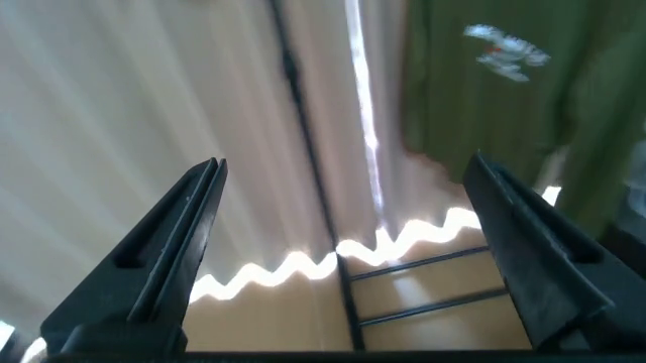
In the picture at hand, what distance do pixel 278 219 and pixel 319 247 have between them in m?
0.20

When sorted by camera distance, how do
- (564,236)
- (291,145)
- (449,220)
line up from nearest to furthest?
(564,236) < (291,145) < (449,220)

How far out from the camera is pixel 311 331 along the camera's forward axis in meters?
1.08

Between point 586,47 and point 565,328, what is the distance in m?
0.57

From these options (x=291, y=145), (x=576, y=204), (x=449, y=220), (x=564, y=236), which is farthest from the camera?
(x=449, y=220)

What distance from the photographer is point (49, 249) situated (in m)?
1.01

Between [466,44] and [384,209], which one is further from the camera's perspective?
[384,209]

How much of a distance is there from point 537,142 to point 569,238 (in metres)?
0.62

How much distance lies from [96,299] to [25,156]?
970mm

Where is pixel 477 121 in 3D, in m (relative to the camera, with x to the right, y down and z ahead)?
(0.342, -0.130, 0.714)

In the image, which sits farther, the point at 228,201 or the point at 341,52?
the point at 228,201

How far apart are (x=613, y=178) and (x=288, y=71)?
593 mm

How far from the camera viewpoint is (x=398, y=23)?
0.73 meters

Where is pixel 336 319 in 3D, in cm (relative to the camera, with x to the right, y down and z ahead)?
(5.4, 45.3, 108.6)

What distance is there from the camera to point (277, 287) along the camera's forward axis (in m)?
1.21

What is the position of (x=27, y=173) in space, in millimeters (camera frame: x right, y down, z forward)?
(-739, -19, 831)

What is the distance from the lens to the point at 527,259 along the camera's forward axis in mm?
116

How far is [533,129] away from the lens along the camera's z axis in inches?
24.32

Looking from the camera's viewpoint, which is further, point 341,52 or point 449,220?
point 449,220

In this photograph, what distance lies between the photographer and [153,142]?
0.84 m

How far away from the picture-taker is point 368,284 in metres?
1.14

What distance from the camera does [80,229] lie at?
983 mm

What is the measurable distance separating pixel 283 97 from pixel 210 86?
168 millimetres
